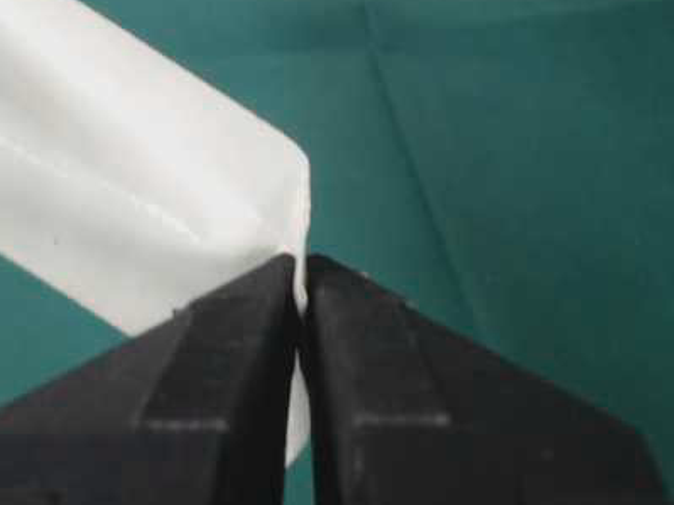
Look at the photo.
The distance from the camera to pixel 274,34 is 18.7 inches.
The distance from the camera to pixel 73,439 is 3.5 inches.
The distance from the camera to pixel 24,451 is 3.4 inches.
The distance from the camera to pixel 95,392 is 4.0 inches.
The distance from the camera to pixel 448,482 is 3.3 inches.
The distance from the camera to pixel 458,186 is 16.4 inches.
